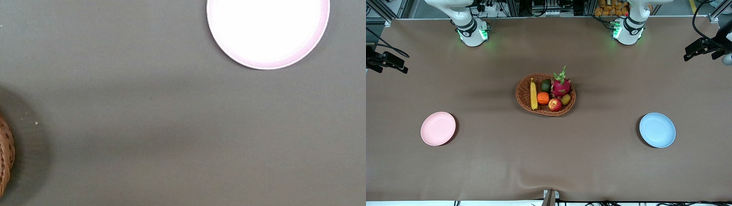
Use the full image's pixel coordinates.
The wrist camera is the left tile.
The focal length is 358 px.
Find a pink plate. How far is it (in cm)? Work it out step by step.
Position in the image: (268, 5)
Edges: (205, 7), (329, 7)
Apparent span = 329 − 205 = 124 px
Actual span ≈ 20.0 cm
Depth = focal length × actual span ÷ apparent span = 358 × 20.0 ÷ 124 = 57.7 cm
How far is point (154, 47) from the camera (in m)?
0.611
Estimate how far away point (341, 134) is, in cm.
62.9
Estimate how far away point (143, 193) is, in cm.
65.9
